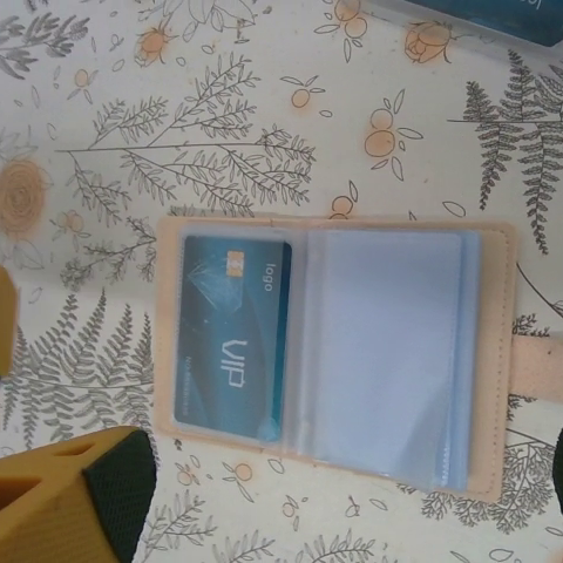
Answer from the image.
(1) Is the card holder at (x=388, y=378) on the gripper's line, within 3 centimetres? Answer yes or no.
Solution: No
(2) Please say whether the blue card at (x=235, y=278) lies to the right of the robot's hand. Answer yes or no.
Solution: No
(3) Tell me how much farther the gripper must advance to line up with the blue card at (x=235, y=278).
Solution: Approximately 4.5 inches.
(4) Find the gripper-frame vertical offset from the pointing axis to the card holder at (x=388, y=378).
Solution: Down by 1.8 inches.
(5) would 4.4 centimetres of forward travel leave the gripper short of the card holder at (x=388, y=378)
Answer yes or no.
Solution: Yes
